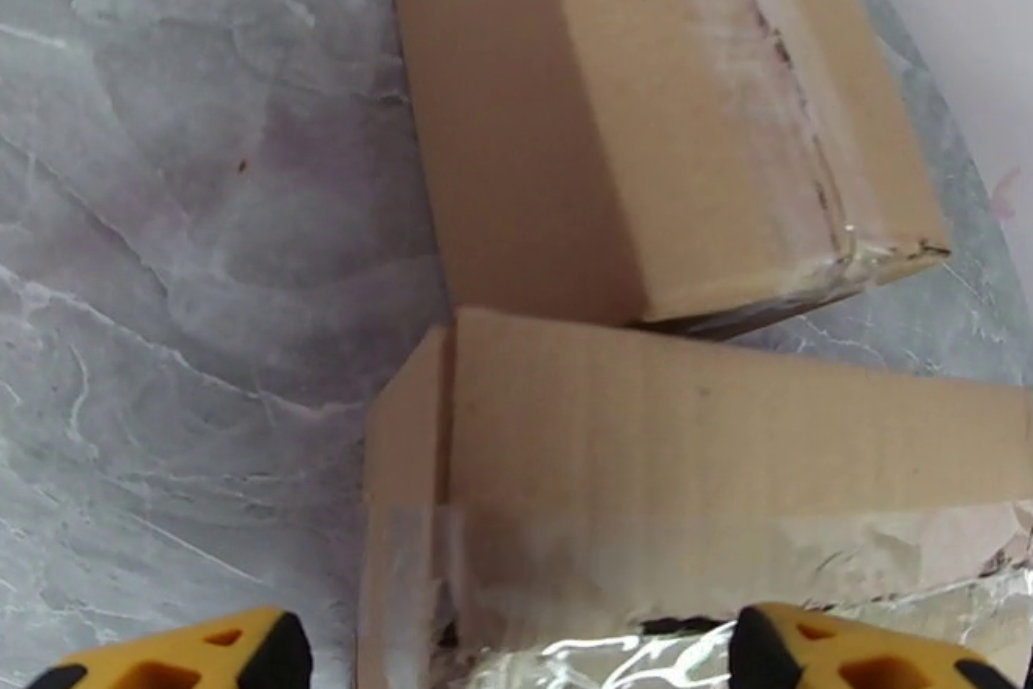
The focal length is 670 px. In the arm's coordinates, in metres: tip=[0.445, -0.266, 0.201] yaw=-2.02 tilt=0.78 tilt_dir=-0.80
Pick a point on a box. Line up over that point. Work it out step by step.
Box: pixel (659, 111)
Going straight down, the gripper lands at: (489, 608)
Error right in the picture ≈ 0.041 m
Error up in the picture ≈ 0.111 m
Picture right, in the arm's axes = (cos(yaw), sin(yaw)) = (cos(-2.02), sin(-2.02)) = (-0.434, -0.901)
Picture up, in the arm's axes = (-sin(yaw), cos(yaw)) = (0.901, -0.434)
Move = error right · picture right + error up · picture up = 0.041 · (-0.434, -0.901) + 0.111 · (0.901, -0.434) = (0.082, -0.085) m
New position = tip + move = (0.445, -0.266) + (0.082, -0.085) = (0.527, -0.351) m
Length of the move = √(0.082² + (-0.085)²) = 0.118 m
Lined up to begin with (within 0.02 m)? 0.118 ≥ 0.02, so no
